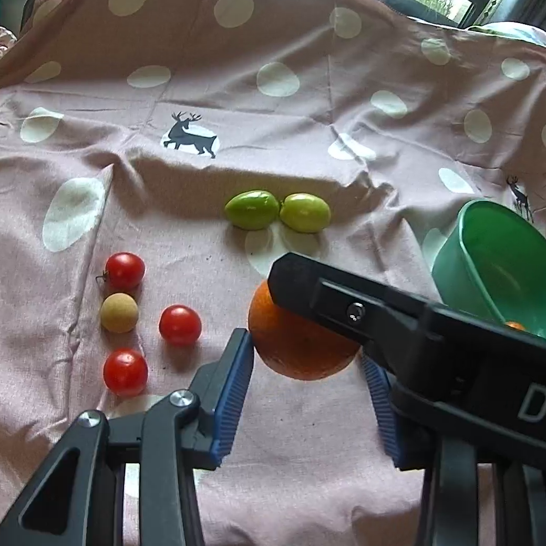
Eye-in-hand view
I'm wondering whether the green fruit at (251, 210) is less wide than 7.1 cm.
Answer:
Yes
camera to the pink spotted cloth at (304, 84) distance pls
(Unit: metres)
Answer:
The pink spotted cloth at (304, 84) sits about 0.446 m away.
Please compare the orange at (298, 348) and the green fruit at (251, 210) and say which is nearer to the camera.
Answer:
The orange, I think.
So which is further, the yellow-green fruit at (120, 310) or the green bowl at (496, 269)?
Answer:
The green bowl, I'd say.
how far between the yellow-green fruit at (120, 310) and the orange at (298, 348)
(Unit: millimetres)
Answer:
Around 139 mm, point to point.
